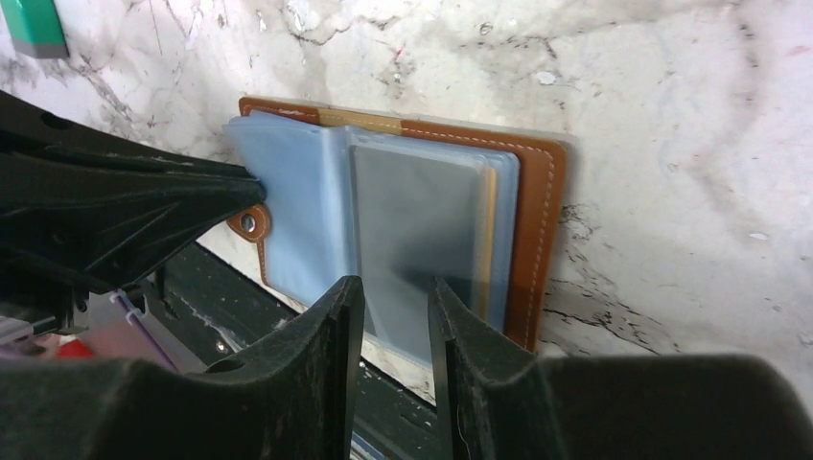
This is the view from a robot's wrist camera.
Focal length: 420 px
**Question:** I need the 3D location of the grey credit card in the camera's coordinate frame (x right, y down, z forward). What is it in inches?
**Answer:** (0.1, -0.5, 5.8)

**Question:** In inches, what is the displacement from the camera's optical center to the leather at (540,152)? Use the axes x right, y down, z forward.
**Answer:** (1.5, -0.9, 4.7)

